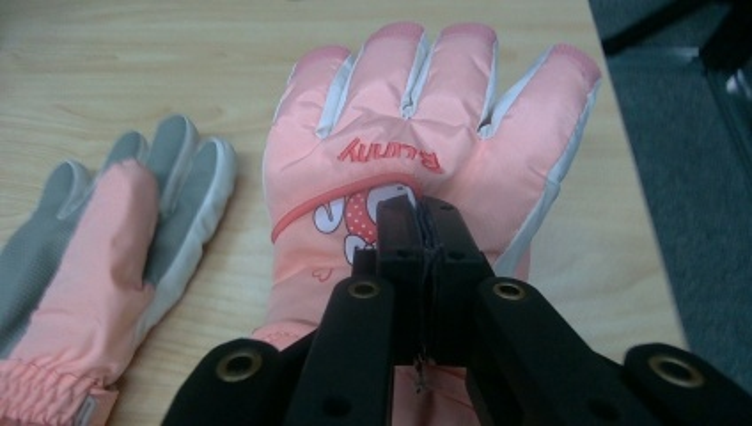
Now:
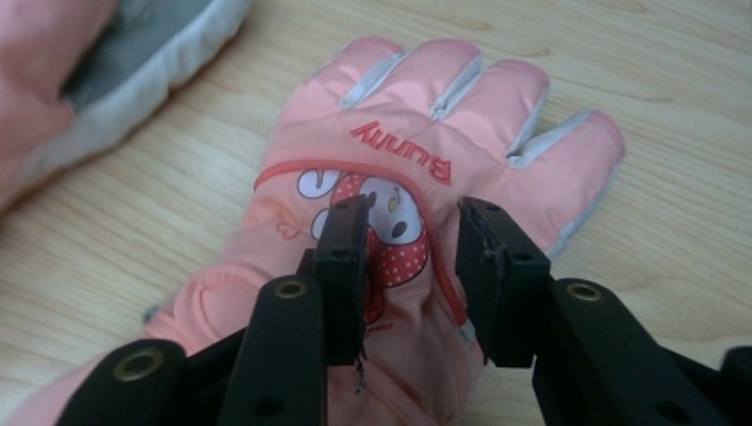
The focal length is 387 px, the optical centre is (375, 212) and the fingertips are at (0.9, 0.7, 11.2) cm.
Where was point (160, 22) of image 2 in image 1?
[185, 206]
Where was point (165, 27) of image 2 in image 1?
[189, 209]
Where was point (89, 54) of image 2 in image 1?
[150, 247]
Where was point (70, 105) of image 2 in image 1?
[149, 284]
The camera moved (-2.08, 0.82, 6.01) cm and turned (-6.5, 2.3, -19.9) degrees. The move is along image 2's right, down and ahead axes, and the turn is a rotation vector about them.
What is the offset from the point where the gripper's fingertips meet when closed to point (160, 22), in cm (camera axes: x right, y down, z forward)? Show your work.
In image 1: (185, 206)
Lens distortion: small
Corrected for the turn = (185, 206) rotated by (6.5, -2.3, 19.9) degrees = (184, 92)
Shift in y = 92 − 22 = 70 px
Pixels from centre = 92 − 212 = -120 px
Depth = (focal length × move down − pixels from centre × move ahead) ÷ shift = (387 × 0.82 − (-120) × 6.01) ÷ 70 = (317.34 − (-721.2)) ÷ 70 = 1038.54 ÷ 70 = 14.8 cm
Right of the camera = (x − centre x) × depth ÷ focal length = (160 − 375) × 14.8 ÷ 387 = -8.2 cm
Down from the camera = (y − centre y) × depth ÷ focal length = (22 − 212) × 14.8 ÷ 387 = -7.3 cm
Offset = (right, down, depth) − fingertips = (-8.2, -7.3, 14.8) − (0.9, 0.7, 11.2) = (-9.1, -8.0, 3.6) cm
If I closed now, would that point be between the fingertips? no
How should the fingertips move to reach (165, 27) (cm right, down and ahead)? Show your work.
In image 1: (189, 209)
Lens distortion: small
Corrected for the turn = (189, 209) rotated by (6.5, -2.3, 19.9) degrees = (187, 97)
Shift in y = 97 − 27 = 70 px
Pixels from centre = 97 − 212 = -115 px
Depth = (focal length × move down − pixels from centre × move ahead) ÷ shift = (387 × 0.82 − (-115) × 6.01) ÷ 70 = (317.34 − (-691.15)) ÷ 70 = 1008.49 ÷ 70 = 14.4 cm
Right of the camera = (x − centre x) × depth ÷ focal length = (165 − 375) × 14.4 ÷ 387 = -7.8 cm
Down from the camera = (y − centre y) × depth ÷ focal length = (27 − 212) × 14.4 ÷ 387 = -6.9 cm
Offset = (right, down, depth) − fingertips = (-7.8, -6.9, 14.4) − (0.9, 0.7, 11.2) = (-8.7, -7.6, 3.2) cm
If I closed now, would that point be between the fingertips? no
